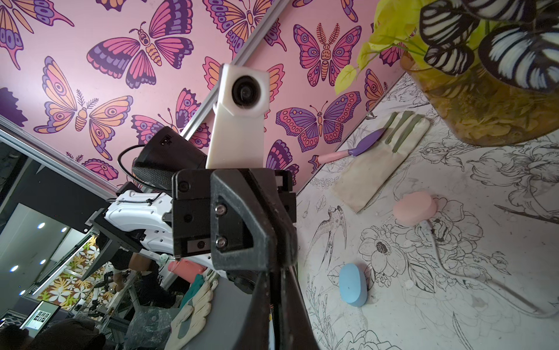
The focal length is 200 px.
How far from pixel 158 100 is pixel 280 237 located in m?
0.663

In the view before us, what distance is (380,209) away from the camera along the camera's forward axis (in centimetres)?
38.7

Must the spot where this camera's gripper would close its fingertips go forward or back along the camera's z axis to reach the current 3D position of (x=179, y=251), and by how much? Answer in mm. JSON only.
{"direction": "forward", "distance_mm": 54}

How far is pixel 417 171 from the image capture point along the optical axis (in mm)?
374

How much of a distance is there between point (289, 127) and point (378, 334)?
0.541m

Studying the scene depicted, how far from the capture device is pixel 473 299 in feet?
0.745

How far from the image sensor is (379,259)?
1.094 feet

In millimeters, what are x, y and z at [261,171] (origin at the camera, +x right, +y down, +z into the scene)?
(-9, 0, 141)

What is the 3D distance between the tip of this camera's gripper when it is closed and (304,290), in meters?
0.379

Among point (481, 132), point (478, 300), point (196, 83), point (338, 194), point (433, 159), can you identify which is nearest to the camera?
point (478, 300)

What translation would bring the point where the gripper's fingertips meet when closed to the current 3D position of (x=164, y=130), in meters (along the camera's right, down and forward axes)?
(-0.122, -0.092, 0.120)

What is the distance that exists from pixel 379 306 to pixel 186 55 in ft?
2.321

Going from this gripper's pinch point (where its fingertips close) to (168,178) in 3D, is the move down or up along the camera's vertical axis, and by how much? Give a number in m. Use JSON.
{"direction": "up", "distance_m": 0.044}

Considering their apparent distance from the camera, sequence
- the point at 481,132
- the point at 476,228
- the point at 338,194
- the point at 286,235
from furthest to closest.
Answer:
the point at 338,194 → the point at 481,132 → the point at 476,228 → the point at 286,235

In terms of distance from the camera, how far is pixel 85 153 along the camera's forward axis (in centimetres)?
62.2

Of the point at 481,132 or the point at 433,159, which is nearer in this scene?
the point at 481,132

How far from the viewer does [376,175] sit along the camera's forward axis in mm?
435

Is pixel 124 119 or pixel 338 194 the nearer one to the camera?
pixel 338 194

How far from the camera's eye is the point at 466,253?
255 mm

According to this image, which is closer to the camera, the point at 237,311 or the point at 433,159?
the point at 433,159

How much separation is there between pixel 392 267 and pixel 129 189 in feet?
1.669

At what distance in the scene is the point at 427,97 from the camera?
31.6 centimetres

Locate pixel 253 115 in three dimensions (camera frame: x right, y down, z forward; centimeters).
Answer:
(-1.6, -4.0, 14.9)

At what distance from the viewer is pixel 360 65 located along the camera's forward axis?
275 mm

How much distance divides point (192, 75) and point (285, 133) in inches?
13.00

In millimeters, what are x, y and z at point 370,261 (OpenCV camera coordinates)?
(168, 148, 345)

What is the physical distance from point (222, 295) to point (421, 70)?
29.53 inches
